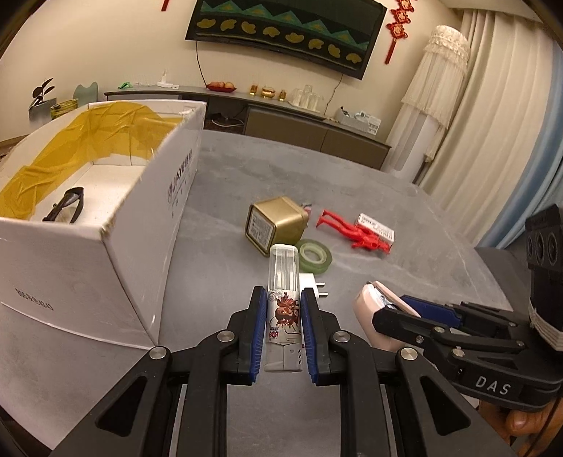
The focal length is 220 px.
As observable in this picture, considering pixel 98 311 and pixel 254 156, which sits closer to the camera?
pixel 98 311

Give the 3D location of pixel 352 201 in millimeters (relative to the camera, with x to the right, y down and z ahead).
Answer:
(129, -50, 395)

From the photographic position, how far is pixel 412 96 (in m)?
1.314

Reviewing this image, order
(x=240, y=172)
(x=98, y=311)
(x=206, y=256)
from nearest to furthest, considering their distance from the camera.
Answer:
(x=98, y=311), (x=206, y=256), (x=240, y=172)

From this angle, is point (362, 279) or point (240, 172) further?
point (240, 172)

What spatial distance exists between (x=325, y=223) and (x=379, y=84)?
6.021 ft

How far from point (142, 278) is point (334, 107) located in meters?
1.863

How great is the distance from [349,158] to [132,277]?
65.41 inches

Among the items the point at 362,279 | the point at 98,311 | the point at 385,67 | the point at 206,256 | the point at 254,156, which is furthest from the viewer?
the point at 385,67

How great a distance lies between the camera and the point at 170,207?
6.57 inches

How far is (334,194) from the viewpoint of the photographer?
15.51 inches

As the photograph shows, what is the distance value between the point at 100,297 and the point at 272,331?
9.0cm

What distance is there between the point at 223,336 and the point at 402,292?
0.242 metres

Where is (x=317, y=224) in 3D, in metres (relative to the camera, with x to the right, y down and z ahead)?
(0.047, -0.005, 0.294)

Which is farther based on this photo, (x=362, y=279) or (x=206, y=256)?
(x=362, y=279)

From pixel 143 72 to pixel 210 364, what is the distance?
1.903 metres

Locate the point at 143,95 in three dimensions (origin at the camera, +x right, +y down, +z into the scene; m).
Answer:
(-0.872, -0.853, 1.044)

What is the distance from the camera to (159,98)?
1.088 m

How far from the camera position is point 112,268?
0.237 ft

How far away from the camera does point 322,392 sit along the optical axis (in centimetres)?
13.1

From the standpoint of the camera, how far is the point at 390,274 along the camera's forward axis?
26.2cm

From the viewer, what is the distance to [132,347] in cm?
11.8

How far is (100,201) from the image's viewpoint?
21.8 centimetres
